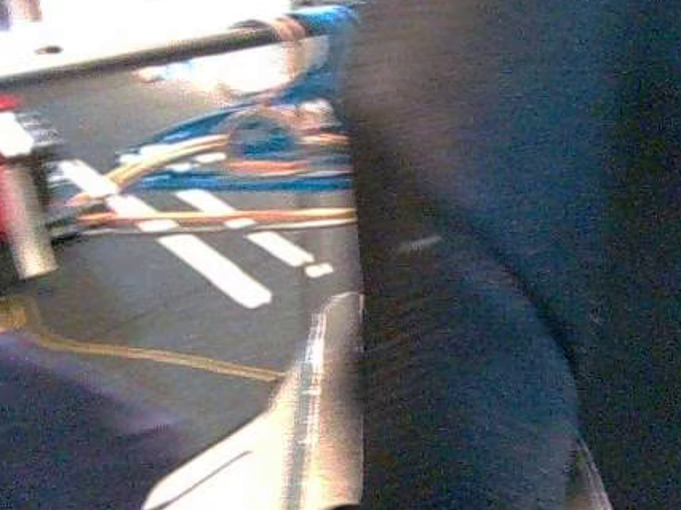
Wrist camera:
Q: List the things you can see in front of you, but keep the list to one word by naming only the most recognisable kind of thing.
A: Cables
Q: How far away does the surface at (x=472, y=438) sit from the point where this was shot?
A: about 62 mm
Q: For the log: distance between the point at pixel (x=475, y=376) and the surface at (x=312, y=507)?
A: about 20 mm
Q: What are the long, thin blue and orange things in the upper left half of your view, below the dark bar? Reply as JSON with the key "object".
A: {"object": "cables"}
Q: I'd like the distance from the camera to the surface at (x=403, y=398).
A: about 64 mm
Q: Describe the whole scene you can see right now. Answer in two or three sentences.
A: A large dark blue-black shape, possibly fabric, fills the right side of the blurry view. To the left is a dark grey surface with bright white diagonal patches, crossed by blue, orange and pale cables, with a dark bar above them. A pale strip of material sits near the bottom, and part of something red and white shows at the left edge.
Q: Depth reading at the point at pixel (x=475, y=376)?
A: about 63 mm
